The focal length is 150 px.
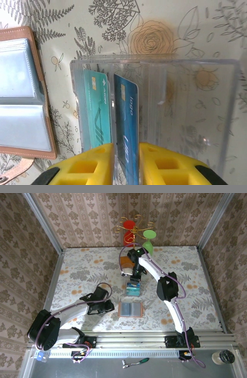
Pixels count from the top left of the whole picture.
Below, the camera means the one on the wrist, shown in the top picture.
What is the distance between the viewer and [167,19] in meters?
0.13

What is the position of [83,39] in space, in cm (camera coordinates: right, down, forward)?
(-4.1, -5.2, 14.8)

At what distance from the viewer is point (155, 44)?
0.437 ft

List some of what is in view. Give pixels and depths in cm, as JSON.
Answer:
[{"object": "card holder", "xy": [19, 96], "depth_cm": 17.2}, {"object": "blue card", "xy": [129, 123], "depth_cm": 9.1}, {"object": "teal card", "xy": [96, 112], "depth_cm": 12.2}]

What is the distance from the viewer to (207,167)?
0.198 ft

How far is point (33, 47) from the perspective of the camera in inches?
6.22

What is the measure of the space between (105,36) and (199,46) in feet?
0.28

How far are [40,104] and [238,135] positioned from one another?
206 mm

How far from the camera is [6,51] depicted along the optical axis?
0.531 ft

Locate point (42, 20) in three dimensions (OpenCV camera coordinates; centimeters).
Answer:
(-8.5, -7.5, 15.4)

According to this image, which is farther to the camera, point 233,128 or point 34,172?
point 34,172

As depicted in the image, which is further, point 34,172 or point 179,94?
point 34,172

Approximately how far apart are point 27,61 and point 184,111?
6.60 inches

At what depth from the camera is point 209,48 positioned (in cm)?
12.4

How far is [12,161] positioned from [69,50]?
196 millimetres

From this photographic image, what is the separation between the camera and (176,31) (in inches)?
4.99

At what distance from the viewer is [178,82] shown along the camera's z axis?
0.448 ft

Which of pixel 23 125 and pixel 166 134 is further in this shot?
pixel 23 125
